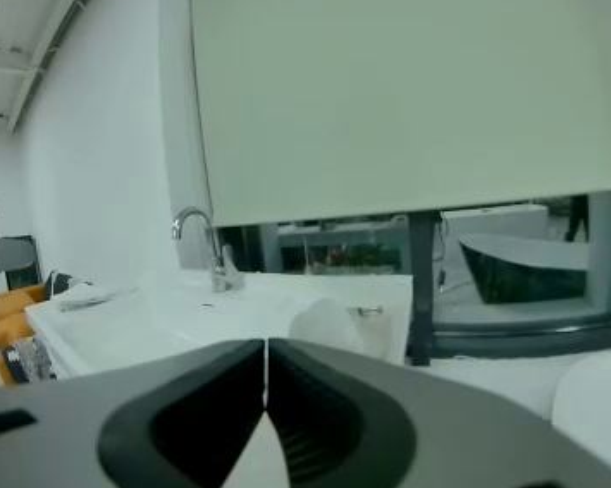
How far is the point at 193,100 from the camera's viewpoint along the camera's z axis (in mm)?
916

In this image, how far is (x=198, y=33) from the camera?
33.28 inches

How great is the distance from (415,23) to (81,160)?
1.767 metres

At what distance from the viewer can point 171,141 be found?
840 mm

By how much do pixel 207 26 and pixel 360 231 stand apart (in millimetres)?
1238

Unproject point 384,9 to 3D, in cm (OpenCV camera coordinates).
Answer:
(26.0, -67.4, 57.7)

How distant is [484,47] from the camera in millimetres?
511

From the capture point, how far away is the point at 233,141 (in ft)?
2.918

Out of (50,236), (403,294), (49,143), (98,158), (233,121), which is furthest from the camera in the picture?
(50,236)

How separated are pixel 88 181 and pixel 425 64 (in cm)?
167.2

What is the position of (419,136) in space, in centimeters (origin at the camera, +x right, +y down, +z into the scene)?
(31.4, -28.0, 64.6)

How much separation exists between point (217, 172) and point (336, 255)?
804mm

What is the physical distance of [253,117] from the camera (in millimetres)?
832

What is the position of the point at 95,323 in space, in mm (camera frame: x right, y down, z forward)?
(-610, 261, 622)

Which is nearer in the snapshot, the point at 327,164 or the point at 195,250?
the point at 327,164

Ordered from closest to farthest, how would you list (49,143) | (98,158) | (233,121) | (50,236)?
1. (233,121)
2. (98,158)
3. (49,143)
4. (50,236)

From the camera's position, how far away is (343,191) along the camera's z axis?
767 millimetres

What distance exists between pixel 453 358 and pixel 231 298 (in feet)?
2.476

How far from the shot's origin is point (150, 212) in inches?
36.06

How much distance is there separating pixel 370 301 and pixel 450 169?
406mm

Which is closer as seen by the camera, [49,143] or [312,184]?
[312,184]

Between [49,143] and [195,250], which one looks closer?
[195,250]

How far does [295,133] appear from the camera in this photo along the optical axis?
0.786m
